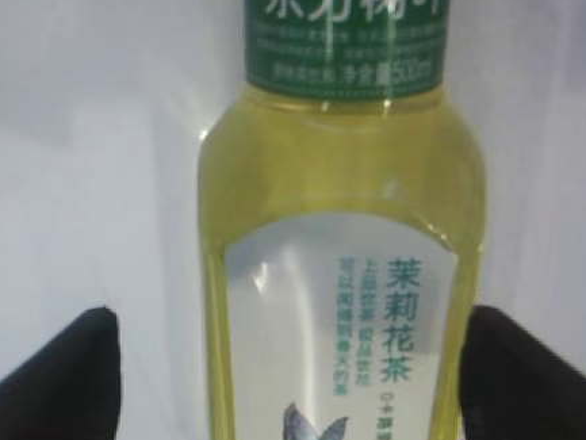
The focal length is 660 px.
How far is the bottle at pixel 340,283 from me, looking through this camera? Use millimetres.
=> 125 mm.
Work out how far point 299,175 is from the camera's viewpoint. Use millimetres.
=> 121 mm.
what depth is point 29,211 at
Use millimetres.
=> 189 mm.
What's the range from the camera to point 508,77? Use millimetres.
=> 168 mm.
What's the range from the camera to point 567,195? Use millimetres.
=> 183 mm.
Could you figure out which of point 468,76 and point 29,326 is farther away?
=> Point 29,326.
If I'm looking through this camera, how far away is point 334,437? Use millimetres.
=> 142 mm.
